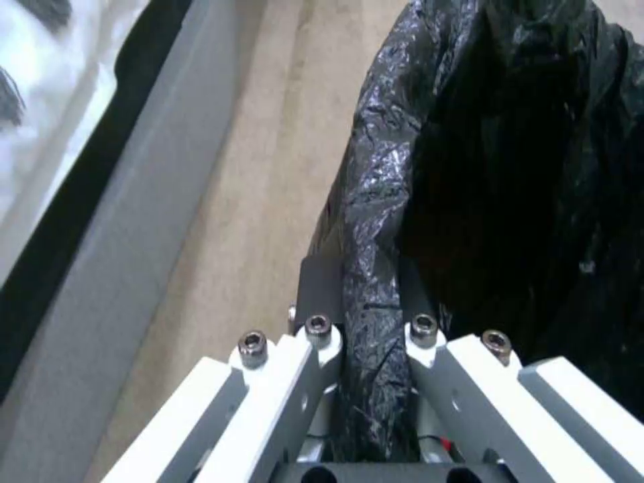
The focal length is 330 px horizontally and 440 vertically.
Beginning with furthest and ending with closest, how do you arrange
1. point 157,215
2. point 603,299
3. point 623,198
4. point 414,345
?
1. point 157,215
2. point 603,299
3. point 623,198
4. point 414,345

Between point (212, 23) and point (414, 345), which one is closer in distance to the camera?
point (414, 345)

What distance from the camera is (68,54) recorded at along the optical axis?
0.323 m

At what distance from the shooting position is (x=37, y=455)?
0.382m

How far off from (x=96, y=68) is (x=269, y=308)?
13.09 inches

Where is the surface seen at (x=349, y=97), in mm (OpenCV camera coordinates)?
(60, -257, 767)

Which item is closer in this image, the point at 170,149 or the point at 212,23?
the point at 170,149

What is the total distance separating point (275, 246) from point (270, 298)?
0.261ft

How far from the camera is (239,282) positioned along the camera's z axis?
0.576 m

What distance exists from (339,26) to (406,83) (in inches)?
35.19

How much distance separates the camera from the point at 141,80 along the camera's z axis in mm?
508

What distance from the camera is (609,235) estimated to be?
18.6cm

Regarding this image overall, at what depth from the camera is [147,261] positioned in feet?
1.746

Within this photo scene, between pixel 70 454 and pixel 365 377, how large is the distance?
0.516m

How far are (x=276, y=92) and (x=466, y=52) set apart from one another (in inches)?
28.78

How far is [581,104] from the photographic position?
0.163 metres

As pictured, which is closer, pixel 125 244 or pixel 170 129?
pixel 125 244

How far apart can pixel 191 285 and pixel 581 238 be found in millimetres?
557

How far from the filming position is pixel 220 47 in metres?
0.742

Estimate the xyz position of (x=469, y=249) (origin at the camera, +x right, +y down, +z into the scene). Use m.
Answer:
(0.094, 0.003, 0.212)

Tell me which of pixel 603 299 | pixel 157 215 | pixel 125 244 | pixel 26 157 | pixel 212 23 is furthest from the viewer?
pixel 212 23

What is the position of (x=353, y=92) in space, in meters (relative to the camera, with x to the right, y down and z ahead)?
(0.070, -0.269, 0.774)

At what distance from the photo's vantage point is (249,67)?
0.885 m
